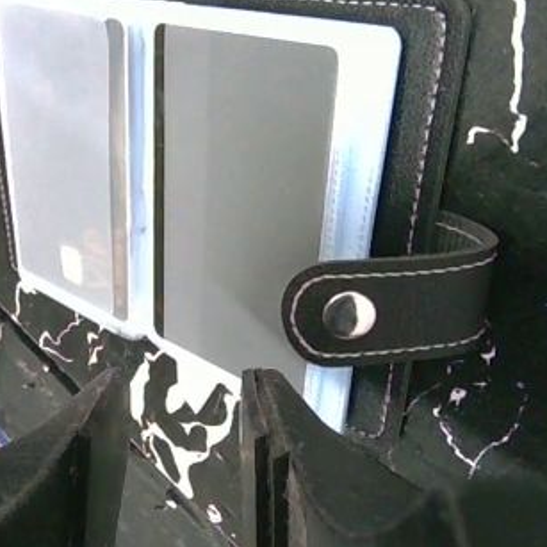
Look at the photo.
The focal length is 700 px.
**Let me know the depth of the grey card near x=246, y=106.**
15.6 cm.

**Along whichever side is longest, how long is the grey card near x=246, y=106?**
8.4 cm.

